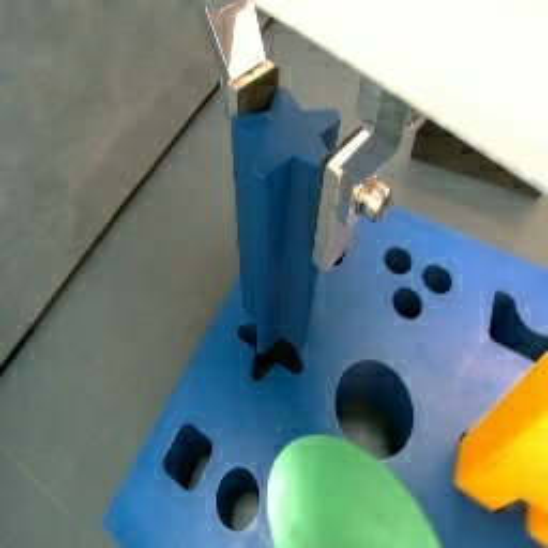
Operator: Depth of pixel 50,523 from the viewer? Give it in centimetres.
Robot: 22.2 cm.
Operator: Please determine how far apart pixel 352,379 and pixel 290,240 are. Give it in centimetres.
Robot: 10.1 cm.
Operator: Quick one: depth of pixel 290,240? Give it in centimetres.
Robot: 14.4 cm.
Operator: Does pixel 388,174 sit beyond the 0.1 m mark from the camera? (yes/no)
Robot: Yes.
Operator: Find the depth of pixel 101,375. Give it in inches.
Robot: 10.5 in.
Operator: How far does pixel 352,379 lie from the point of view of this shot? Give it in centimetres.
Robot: 21.3 cm.
